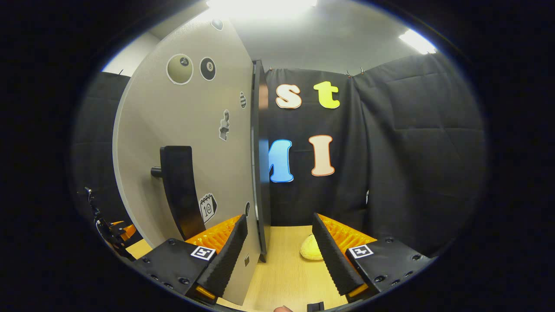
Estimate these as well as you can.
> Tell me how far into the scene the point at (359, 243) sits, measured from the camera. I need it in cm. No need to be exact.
Roughly 7 cm.
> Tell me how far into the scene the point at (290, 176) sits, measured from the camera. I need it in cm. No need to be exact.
Roughly 87 cm.
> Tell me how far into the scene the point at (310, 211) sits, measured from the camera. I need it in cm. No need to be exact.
Roughly 89 cm.
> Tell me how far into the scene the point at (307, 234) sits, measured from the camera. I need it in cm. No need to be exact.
Roughly 71 cm.
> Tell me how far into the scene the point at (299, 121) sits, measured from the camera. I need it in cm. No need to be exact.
Roughly 92 cm.
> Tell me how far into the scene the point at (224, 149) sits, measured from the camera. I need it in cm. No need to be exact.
Roughly 24 cm.
